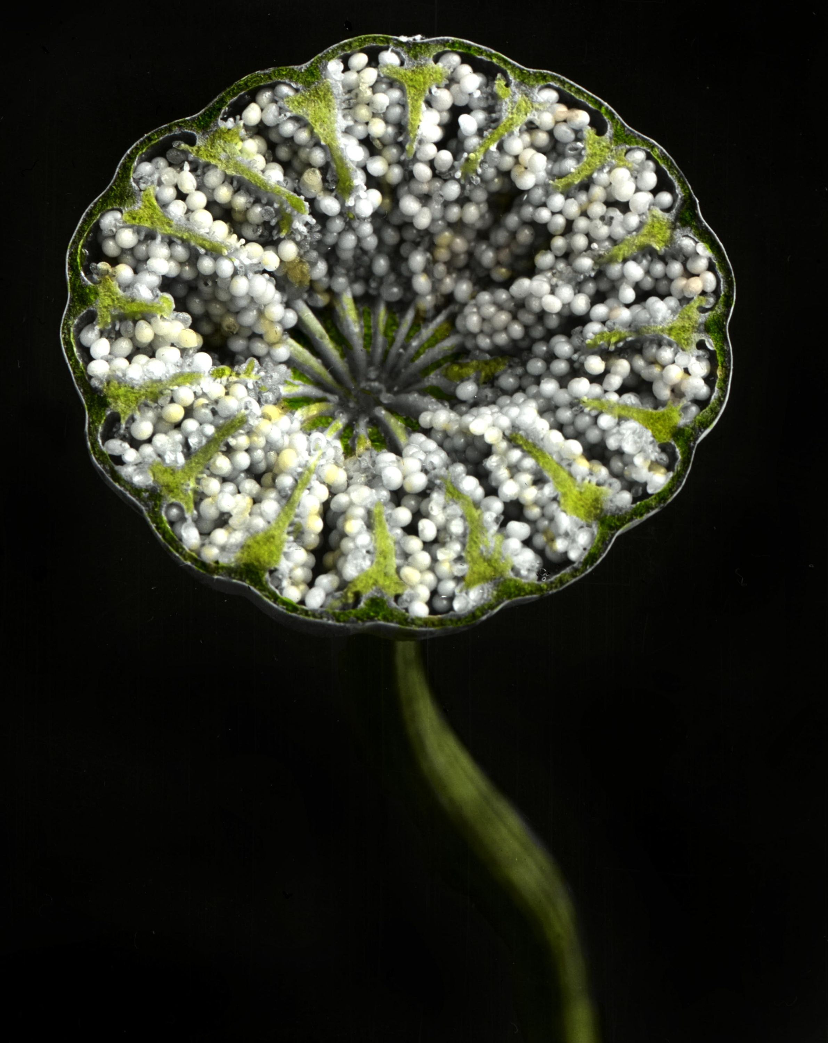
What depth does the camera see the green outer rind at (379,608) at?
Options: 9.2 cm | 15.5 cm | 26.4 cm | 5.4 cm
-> 5.4 cm
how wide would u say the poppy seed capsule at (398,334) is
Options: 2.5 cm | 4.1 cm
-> 2.5 cm
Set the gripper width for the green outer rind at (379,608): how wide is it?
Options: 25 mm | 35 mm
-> 25 mm
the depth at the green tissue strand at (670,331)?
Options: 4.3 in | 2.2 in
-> 2.2 in
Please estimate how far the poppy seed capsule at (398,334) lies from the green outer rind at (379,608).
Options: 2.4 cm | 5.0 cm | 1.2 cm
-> 1.2 cm
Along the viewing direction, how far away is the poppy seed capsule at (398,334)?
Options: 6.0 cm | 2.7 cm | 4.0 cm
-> 6.0 cm
